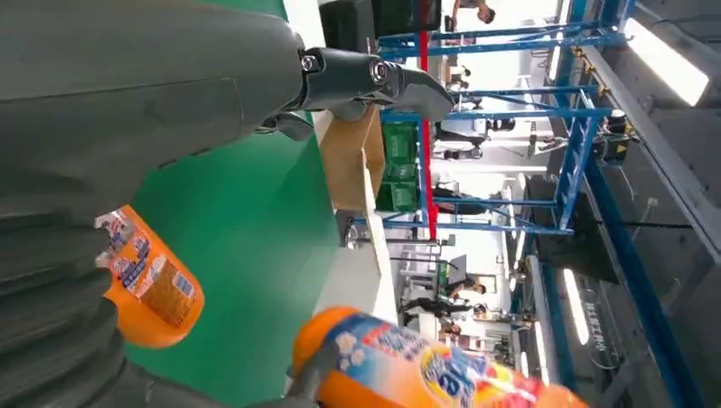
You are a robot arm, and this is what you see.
How far is the point at column 127, row 313 from me, looking through this camera? Give it in centimetres. Just the number.
=> 32.4
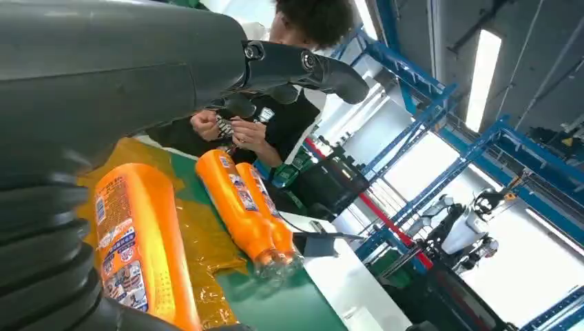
How far is the point at column 236, row 210 from me, looking through this camera? Give it in centimetres. Just the number.
=> 58.2
